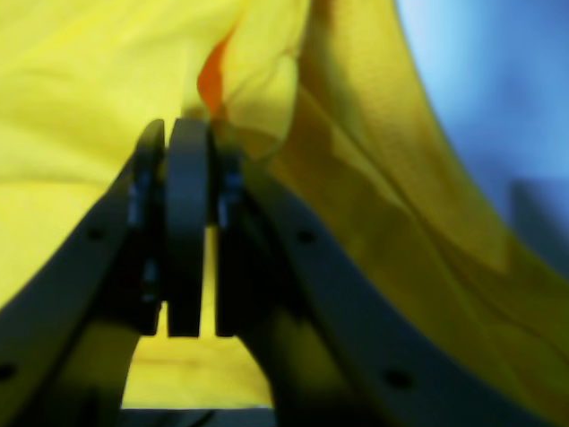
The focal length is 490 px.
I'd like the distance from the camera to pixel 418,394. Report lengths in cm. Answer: 6.0 centimetres
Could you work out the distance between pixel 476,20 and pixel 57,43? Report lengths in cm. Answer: 14.4 centimetres
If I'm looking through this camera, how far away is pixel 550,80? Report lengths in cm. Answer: 14.9 centimetres
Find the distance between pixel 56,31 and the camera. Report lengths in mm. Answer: 176 millimetres
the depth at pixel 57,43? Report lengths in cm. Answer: 17.7 centimetres
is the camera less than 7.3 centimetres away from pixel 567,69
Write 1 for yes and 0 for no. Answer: 0
